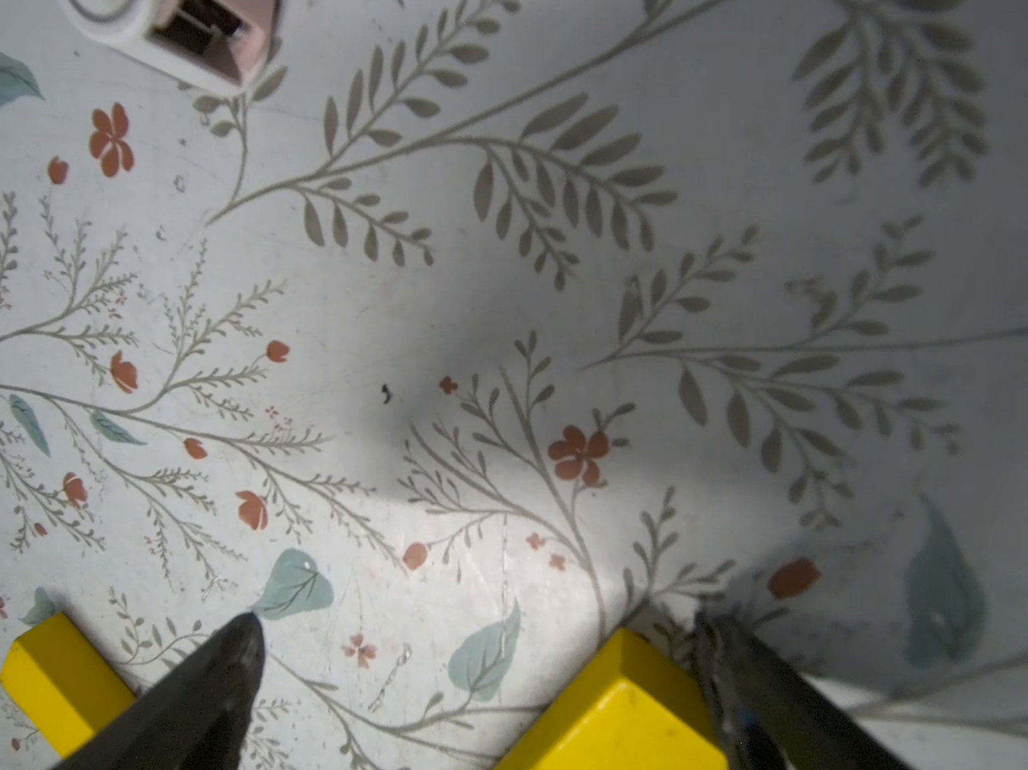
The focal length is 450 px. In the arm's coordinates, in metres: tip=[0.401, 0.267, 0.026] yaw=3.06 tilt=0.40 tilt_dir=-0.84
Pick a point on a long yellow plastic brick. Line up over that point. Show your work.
Long yellow plastic brick: at (58, 679)
Going straight down, the gripper lands at: (512, 597)
Offset right in the image ≈ -0.161 m
Offset up in the image ≈ -0.057 m
Image right, in the arm's axes = (cos(yaw), sin(yaw)) = (cos(3.06), sin(3.06)) = (-0.997, 0.082)
Image up, in the arm's axes = (-sin(yaw), cos(yaw)) = (-0.082, -0.997)
Move = offset right × image right + offset up × image up = -0.161 × (-0.997, 0.082) + (-0.057) × (-0.082, -0.997) = (0.165, 0.044) m
Goal = tip + move = (0.401, 0.267) + (0.165, 0.044) = (0.566, 0.311) m
Distance to move = √(0.165² + 0.044²) = 0.171 m
Lined up before moving (within 0.02 m)? 0.171 ≥ 0.02, so no
